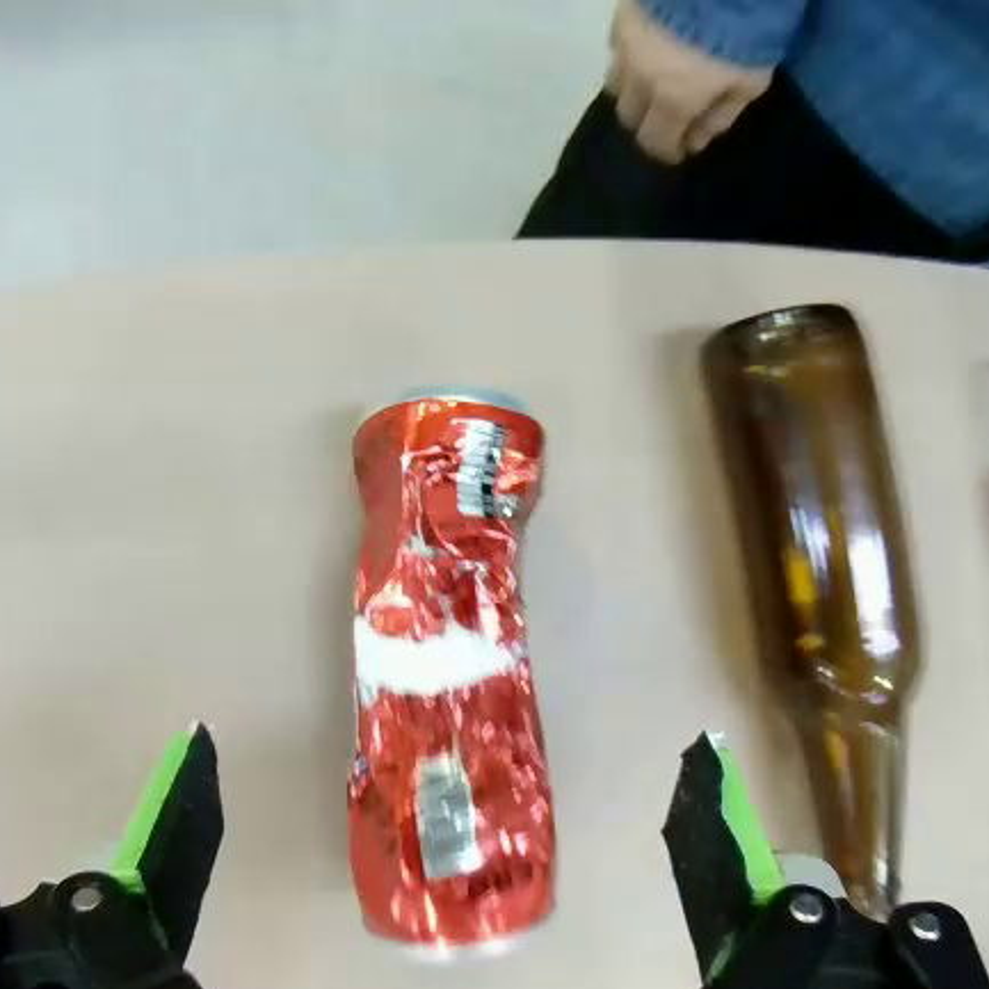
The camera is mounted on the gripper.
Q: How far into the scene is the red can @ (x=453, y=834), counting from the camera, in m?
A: 0.186m.
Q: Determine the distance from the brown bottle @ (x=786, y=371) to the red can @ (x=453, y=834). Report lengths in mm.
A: 155mm.
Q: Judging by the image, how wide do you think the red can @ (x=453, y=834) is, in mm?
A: 42mm.
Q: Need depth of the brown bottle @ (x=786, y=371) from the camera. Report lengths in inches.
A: 8.3in.
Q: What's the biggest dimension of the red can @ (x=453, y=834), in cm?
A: 13.1cm.
